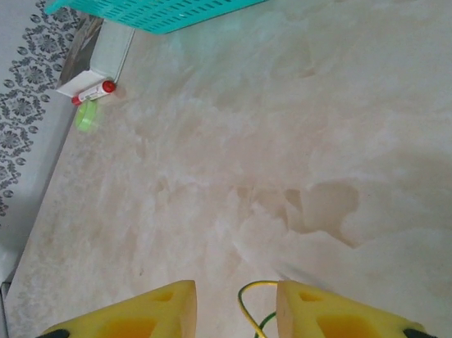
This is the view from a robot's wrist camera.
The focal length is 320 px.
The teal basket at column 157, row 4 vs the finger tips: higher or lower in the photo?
higher
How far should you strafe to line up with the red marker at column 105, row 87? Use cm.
16.6 to the left
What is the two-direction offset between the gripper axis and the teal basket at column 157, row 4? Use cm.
6.1 to the left; 8.4 up
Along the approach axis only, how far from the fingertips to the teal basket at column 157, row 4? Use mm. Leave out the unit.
220
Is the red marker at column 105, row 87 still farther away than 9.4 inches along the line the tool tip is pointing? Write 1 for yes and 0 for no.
1
